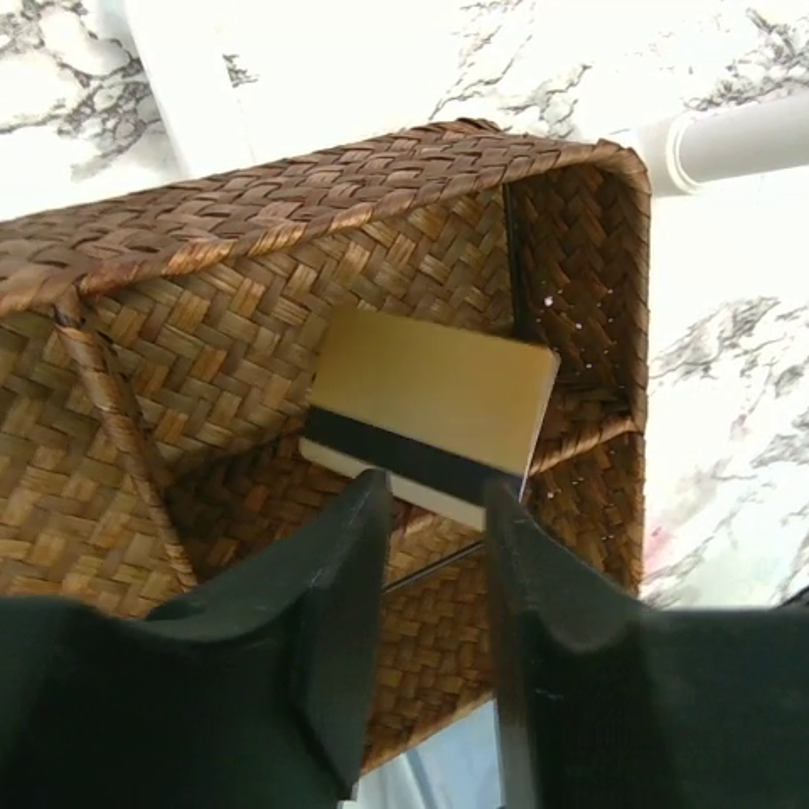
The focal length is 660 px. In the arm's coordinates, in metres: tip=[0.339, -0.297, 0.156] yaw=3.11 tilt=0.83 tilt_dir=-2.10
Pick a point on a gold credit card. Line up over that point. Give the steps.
Gold credit card: pixel (428, 403)
Where the gripper would land: (323, 430)
Error right in the image ≈ 0.024 m
Error up in the image ≈ 0.013 m
Image right, in the arm's axes = (cos(yaw), sin(yaw)) = (cos(3.11), sin(3.11)) = (-1.000, 0.032)
Image up, in the arm's axes = (-sin(yaw), cos(yaw)) = (-0.032, -1.000)
Move = error right × image right + error up × image up = 0.024 × (-1.000, 0.032) + 0.013 × (-0.032, -1.000) = (-0.024, -0.012) m
Goal = tip + move = (0.339, -0.297) + (-0.024, -0.012) = (0.315, -0.309) m
Length of the move = √((-0.024)² + (-0.012)²) = 0.027 m
Lined up before moving (within 0.02 m)? 0.027 ≥ 0.02, so no
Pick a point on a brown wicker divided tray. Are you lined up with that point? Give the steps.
Brown wicker divided tray: pixel (36, 498)
Where the gripper would land: (323, 430)
Error right in the image ≈ -0.088 m
Error up in the image ≈ -0.019 m
Image right, in the arm's axes = (cos(yaw), sin(yaw)) = (cos(3.11), sin(3.11)) = (-1.000, 0.032)
Image up, in the arm's axes = (-sin(yaw), cos(yaw)) = (-0.032, -1.000)
Move = error right × image right + error up × image up = -0.088 × (-1.000, 0.032) + (-0.019) × (-0.032, -1.000) = (0.089, 0.016) m
Goal = tip + move = (0.339, -0.297) + (0.089, 0.016) = (0.428, -0.281) m
Length of the move = √(0.089² + 0.016²) = 0.090 m
Lined up (within 0.02 m)? 0.090 ≥ 0.02, so no
